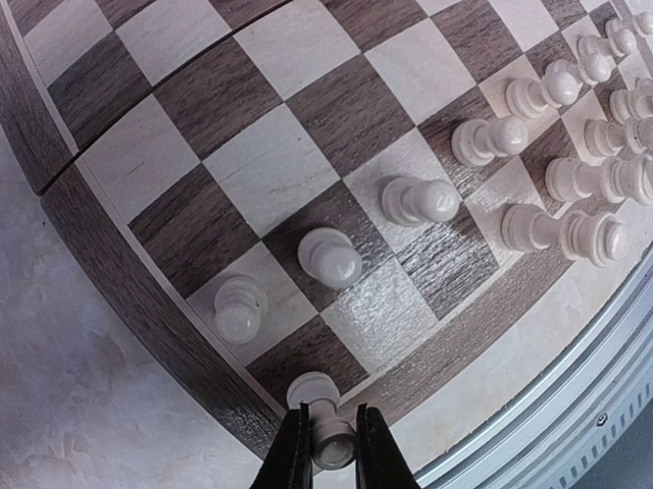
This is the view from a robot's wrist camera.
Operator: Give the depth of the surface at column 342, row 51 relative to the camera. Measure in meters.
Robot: Around 0.10 meters
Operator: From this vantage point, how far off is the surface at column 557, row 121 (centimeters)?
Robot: Around 12 centimeters
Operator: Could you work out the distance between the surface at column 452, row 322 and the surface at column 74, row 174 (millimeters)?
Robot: Around 138 millimeters
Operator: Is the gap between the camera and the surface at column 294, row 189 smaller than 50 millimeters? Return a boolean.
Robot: False
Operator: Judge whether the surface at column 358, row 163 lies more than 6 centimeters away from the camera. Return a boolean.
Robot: True
